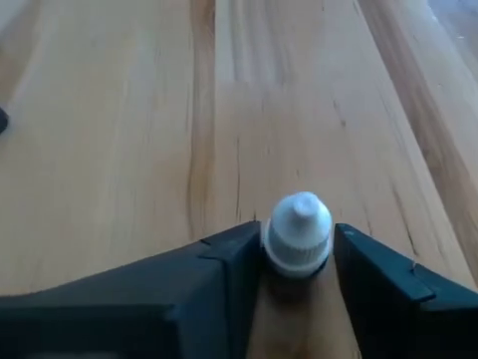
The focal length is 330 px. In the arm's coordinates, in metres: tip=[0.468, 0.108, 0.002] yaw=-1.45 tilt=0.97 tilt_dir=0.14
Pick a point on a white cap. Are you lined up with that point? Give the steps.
White cap: at (297, 234)
Going straight down, the gripper lands at: (302, 246)
Gap right in the picture ≈ -0.004 m
Gap up in the picture ≈ -0.017 m (measured in the arm's xy plane; from this camera angle, the point appears above the landing spot)
Picture right, in the arm's axes = (cos(yaw), sin(yaw)) = (cos(-1.45), sin(-1.45)) = (0.121, -0.993)
Picture up, in the arm's axes = (-sin(yaw), cos(yaw)) = (0.993, 0.121)
Move = gap right · picture right + gap up · picture up = -0.004 · (0.121, -0.993) + (-0.017) · (0.993, 0.121) = (-0.017, 0.002) m
Target = tip + move = (0.468, 0.108) + (-0.017, 0.002) = (0.451, 0.110) m
Distance to move = √((-0.017)² + 0.002²) = 0.017 m
Lined up (within 0.02 m)? 0.017 < 0.02, so yes
